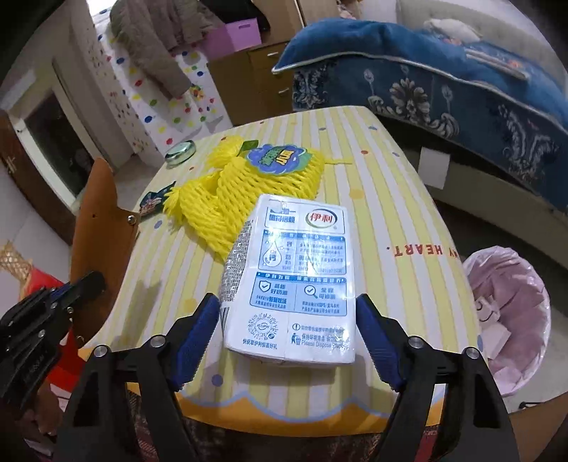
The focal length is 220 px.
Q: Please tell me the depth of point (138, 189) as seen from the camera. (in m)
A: 1.434 m
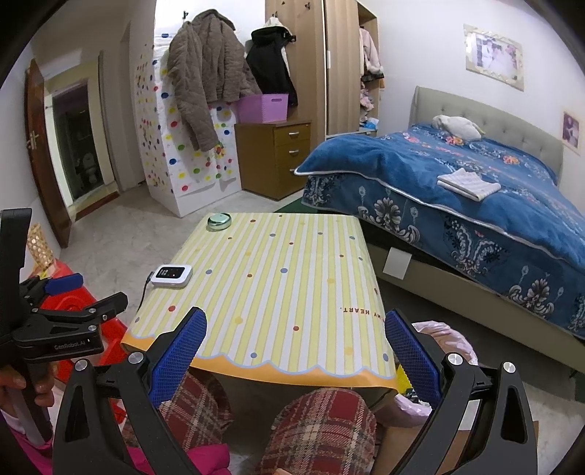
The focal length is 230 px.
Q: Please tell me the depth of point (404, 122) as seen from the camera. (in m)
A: 2.104 m
